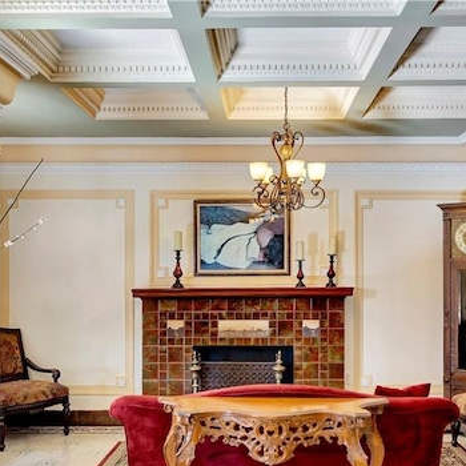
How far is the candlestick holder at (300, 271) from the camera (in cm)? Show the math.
Endpoints: (299, 258), (300, 287)
Actual size ≈ 29.9 cm
Size in the image = √((300 - 299)² + (287 - 258)²) = 29 px
Focal length ≈ 500 px
Distance = focal length · actual size / size in the image = 500 · 29.9 / 29 = 515.5 cm
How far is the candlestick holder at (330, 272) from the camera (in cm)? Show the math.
Endpoints: (330, 253), (330, 287)
Actual size ≈ 34.6 cm
Size in the image = 287 - 253 = 34 px
Distance = focal length · actual size / size in the image = 500 · 34.6 / 34 = 508.8 cm
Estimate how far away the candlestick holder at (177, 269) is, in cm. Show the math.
Endpoints: (177, 249), (177, 289)
Actual size ≈ 40.6 cm
Size in the image = 289 - 249 = 40 px
Distance = focal length · actual size / size in the image = 500 · 40.6 / 40 = 507.5 cm
